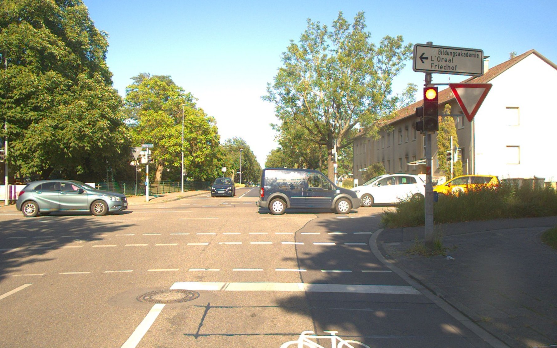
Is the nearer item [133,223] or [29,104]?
[133,223]

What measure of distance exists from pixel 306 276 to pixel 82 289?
3.22 m

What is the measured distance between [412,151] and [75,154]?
105 ft

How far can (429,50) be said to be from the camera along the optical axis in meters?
9.64

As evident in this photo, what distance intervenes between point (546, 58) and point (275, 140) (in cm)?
4195

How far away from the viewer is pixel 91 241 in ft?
39.4

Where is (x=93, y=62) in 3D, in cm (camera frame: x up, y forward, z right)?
(727, 3412, -1263)

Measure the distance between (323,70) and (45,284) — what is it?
27915 mm

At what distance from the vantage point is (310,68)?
3587 centimetres

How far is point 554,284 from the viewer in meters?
6.65

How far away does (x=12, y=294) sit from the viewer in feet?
22.0

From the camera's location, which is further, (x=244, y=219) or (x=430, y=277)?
(x=244, y=219)

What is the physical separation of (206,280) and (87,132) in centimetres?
2362

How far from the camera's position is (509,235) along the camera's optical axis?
10.6m

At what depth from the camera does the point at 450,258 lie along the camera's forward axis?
9053mm

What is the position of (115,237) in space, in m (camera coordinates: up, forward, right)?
(-1.54, 12.82, -4.18)

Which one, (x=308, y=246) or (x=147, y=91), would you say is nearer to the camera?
(x=308, y=246)

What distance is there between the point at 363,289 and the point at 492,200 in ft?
29.9

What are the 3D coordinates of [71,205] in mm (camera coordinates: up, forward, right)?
(-1212, 20220, -8342)

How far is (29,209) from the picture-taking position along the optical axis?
20.1 metres

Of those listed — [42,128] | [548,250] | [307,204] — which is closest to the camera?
[548,250]

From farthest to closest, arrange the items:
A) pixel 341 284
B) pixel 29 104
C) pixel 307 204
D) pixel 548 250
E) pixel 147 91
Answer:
1. pixel 147 91
2. pixel 29 104
3. pixel 307 204
4. pixel 548 250
5. pixel 341 284

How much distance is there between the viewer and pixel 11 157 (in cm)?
2978
